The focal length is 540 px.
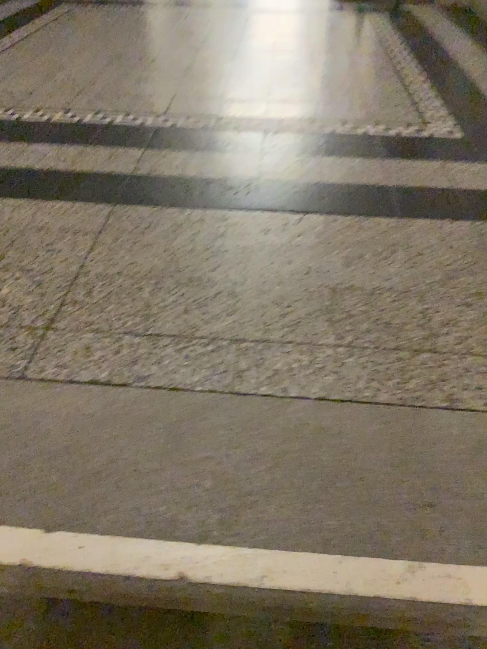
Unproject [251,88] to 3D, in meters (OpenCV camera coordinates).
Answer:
(0.04, -1.05, 2.47)

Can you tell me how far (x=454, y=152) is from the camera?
1898 mm

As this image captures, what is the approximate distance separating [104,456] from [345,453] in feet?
1.30

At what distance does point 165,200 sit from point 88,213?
23 cm

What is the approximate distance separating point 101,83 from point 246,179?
125cm

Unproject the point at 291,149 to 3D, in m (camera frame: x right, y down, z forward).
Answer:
(0.17, -0.59, 1.90)

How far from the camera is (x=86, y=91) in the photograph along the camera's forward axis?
243 cm

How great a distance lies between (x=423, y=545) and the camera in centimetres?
78

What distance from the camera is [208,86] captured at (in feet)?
8.18

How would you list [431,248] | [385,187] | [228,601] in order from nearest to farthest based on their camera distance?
[228,601], [431,248], [385,187]

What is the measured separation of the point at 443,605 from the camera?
719 millimetres

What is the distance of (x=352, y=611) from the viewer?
0.73 metres

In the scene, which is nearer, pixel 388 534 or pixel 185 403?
pixel 388 534

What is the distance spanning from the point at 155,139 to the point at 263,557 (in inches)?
63.8

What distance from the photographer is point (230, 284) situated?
49.8 inches

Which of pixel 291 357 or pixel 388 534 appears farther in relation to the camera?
pixel 291 357

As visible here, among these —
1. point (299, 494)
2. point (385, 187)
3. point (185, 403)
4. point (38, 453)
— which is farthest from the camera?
point (385, 187)

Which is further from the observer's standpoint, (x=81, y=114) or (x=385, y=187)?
(x=81, y=114)

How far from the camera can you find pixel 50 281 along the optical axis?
4.21 feet

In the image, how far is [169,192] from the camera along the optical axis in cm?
164

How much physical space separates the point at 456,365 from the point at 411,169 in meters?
0.94

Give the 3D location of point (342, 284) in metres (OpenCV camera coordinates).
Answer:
(0.24, -0.08, 1.27)

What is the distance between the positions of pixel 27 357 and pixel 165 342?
0.27m
